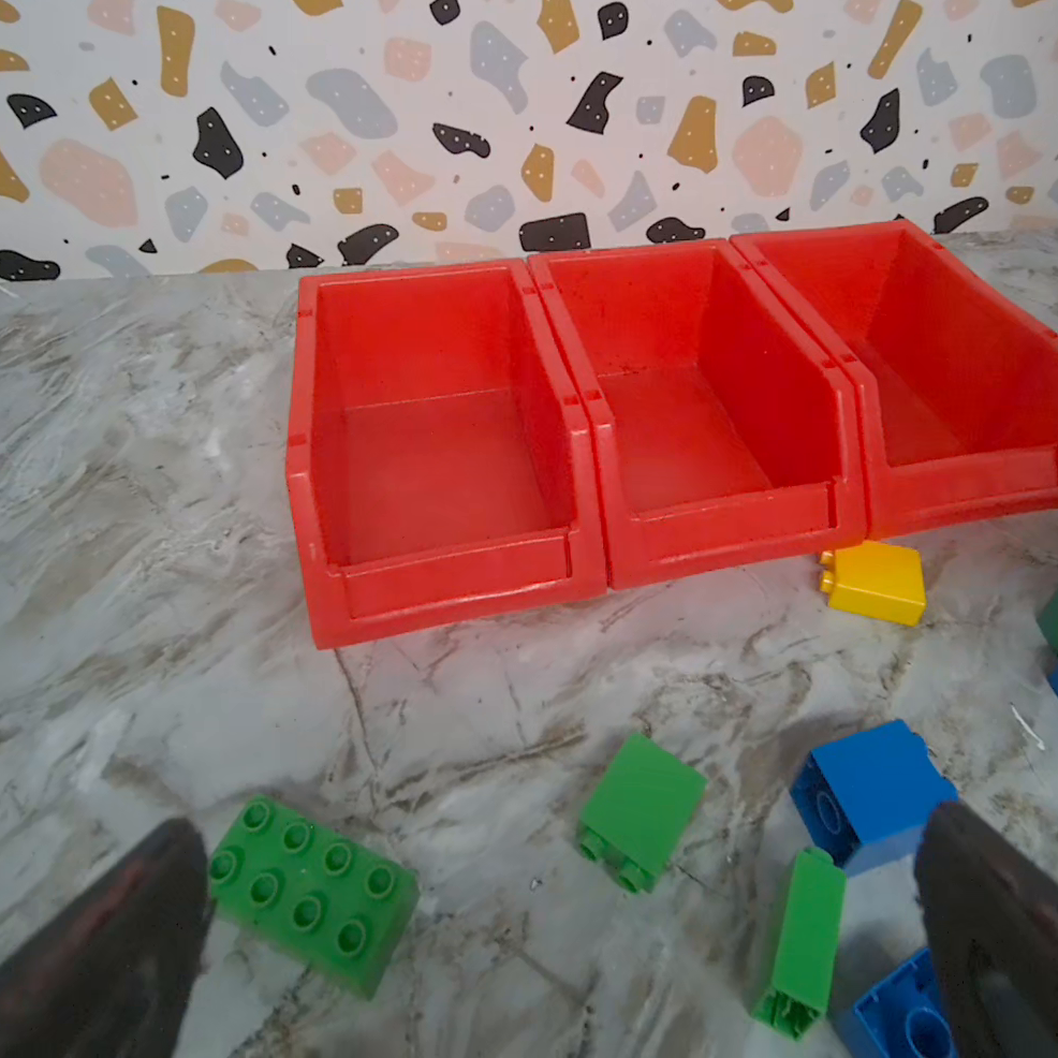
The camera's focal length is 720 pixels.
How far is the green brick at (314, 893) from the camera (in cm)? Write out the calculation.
Real span ~ 6.6 cm
Edges: (221, 841), (397, 940)
Span in pixels = sqrt((397 - 221)**2 + (940 - 841)**2) = 202 px
Distance = focal length * real span / span in pixels = 720 * 6.6 / 202 = 23.5 cm
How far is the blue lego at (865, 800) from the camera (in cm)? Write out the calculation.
Real span ~ 4.9 cm
Edges: (807, 829), (933, 767)
Span in pixels = sqrt((933 - 807)**2 + (829 - 767)**2) = 140 px
Distance = focal length * real span / span in pixels = 720 * 4.9 / 140 = 25.2 cm
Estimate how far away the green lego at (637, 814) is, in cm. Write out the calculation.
Real span ~ 3.2 cm
Edges: (596, 789), (679, 839)
Span in pixels = sqrt((679 - 596)**2 + (839 - 789)**2) = 97 px
Distance = focal length * real span / span in pixels = 720 * 3.2 / 97 = 23.8 cm
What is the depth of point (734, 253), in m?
0.405
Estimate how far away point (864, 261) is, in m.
0.445
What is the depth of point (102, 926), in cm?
7.5
